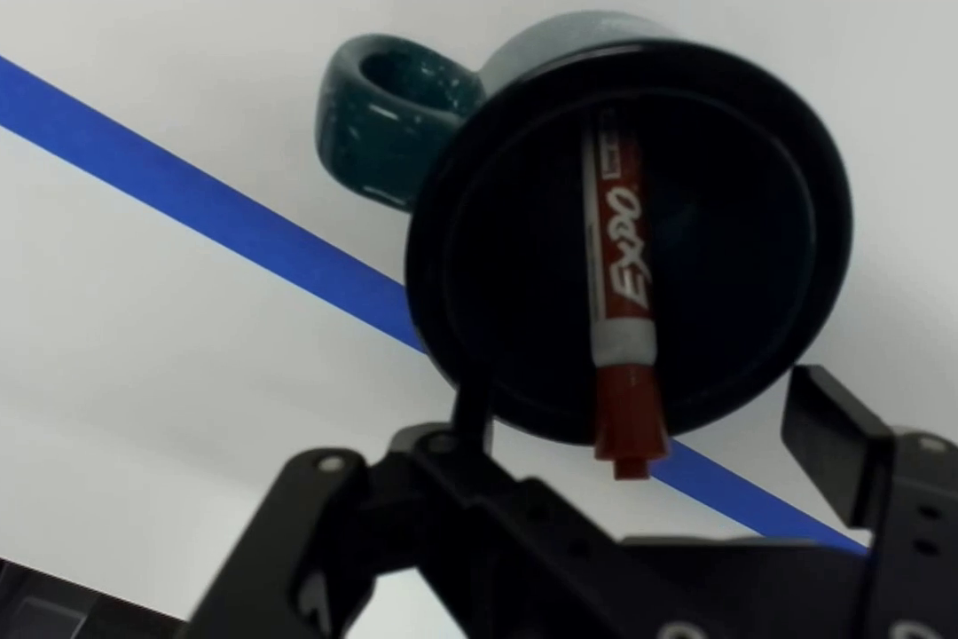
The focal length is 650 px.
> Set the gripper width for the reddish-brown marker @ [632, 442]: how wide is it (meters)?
Maybe 0.015 meters.
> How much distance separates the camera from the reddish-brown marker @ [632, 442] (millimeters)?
About 152 millimeters.
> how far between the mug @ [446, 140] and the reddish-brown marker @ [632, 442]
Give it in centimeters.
Best guess: 8.0 centimeters.
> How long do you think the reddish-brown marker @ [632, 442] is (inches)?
Probably 3.7 inches.
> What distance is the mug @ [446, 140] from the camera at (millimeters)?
Approximately 141 millimeters.
